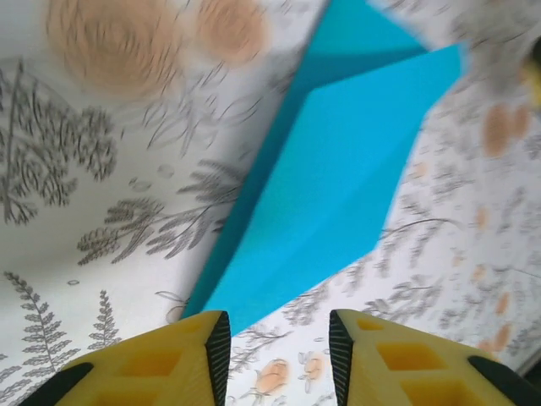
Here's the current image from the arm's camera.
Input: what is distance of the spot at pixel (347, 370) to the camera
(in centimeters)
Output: 7.9 centimeters
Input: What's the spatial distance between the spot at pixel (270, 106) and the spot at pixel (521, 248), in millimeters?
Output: 299 millimeters
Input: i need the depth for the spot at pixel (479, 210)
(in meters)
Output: 0.253 meters
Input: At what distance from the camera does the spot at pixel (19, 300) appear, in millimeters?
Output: 104 millimeters
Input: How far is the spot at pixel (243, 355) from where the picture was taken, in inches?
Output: 6.1 inches
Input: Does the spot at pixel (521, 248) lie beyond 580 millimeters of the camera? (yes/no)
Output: no
